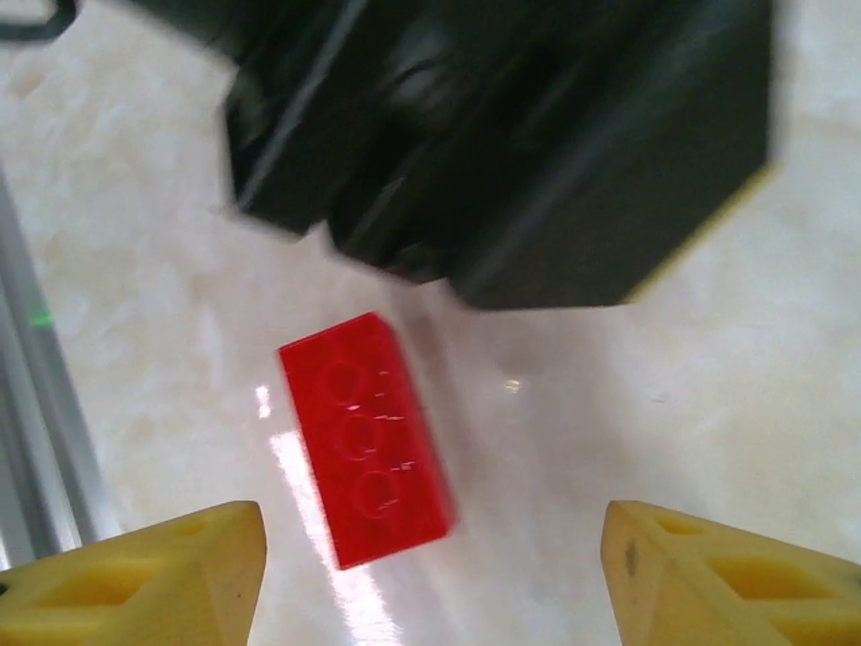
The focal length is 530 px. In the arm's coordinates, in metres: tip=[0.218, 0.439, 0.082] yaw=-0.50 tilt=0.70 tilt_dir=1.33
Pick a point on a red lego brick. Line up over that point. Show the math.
Red lego brick: pixel (366, 436)
Where the gripper would land: (479, 495)
Offset right in the image ≈ -0.028 m
Offset up in the image ≈ 0.018 m
Image right, in the arm's axes = (cos(yaw), sin(yaw)) = (cos(-0.50), sin(-0.50)) = (0.878, -0.479)
Image up, in the arm's axes = (-sin(yaw), cos(yaw)) = (0.479, 0.878)
Move = offset right × image right + offset up × image up = -0.028 × (0.878, -0.479) + 0.018 × (0.479, 0.878) = (-0.016, 0.029) m
Goal = tip + move = (0.218, 0.439) + (-0.016, 0.029) = (0.202, 0.468) m
Distance to move = √((-0.016)² + 0.029²) = 0.033 m
Lined up before the move (within 0.02 m)? 0.033 ≥ 0.02, so no
